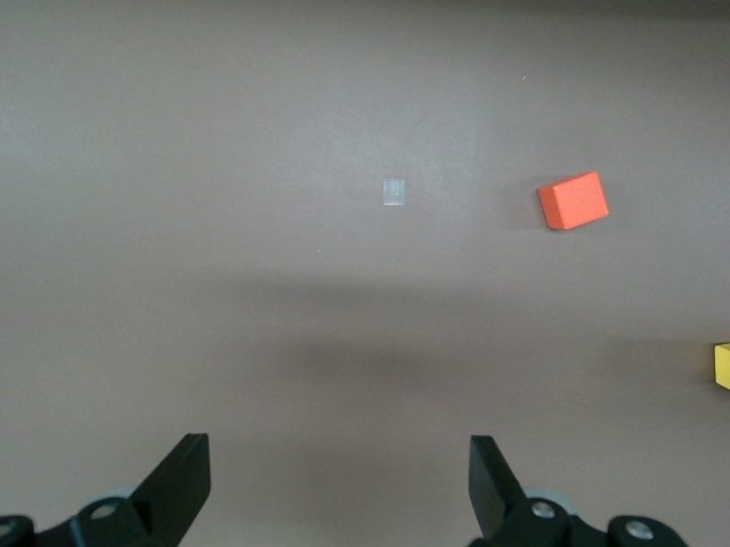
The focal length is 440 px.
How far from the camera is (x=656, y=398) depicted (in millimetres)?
549

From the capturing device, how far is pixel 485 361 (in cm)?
54.7

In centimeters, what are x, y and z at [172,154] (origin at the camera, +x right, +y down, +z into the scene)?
(-23.1, -14.7, 51.9)

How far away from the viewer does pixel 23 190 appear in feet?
1.741

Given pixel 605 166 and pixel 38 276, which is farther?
pixel 38 276

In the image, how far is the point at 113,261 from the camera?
54.0 centimetres

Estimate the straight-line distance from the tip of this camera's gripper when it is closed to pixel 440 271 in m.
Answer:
0.387

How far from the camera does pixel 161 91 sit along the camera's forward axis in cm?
50.9

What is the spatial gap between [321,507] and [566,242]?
0.461 metres

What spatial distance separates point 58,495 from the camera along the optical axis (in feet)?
1.930

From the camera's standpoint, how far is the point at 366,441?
56.6 cm

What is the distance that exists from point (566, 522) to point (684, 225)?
0.545m

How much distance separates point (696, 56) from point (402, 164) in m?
0.348

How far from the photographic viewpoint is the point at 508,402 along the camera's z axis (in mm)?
554

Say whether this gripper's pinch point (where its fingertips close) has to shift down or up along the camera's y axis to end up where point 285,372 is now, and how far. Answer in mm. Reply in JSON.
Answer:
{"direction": "down", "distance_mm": 55}

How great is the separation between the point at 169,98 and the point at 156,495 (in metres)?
0.508

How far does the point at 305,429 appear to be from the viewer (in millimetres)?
566

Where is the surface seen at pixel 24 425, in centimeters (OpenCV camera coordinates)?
(-45.2, 19.3, 57.5)

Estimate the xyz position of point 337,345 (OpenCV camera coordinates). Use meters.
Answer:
(-0.039, 0.084, 0.549)

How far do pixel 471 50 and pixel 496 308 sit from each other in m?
0.299

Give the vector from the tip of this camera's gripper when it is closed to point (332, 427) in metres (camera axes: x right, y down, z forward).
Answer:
(-0.036, 0.129, 0.401)

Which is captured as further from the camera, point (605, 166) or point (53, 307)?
point (53, 307)

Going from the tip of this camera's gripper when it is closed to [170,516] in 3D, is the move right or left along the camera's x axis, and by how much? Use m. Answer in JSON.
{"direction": "left", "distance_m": 0.045}

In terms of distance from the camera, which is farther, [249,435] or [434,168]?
[249,435]

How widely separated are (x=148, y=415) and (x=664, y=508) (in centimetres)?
68.0
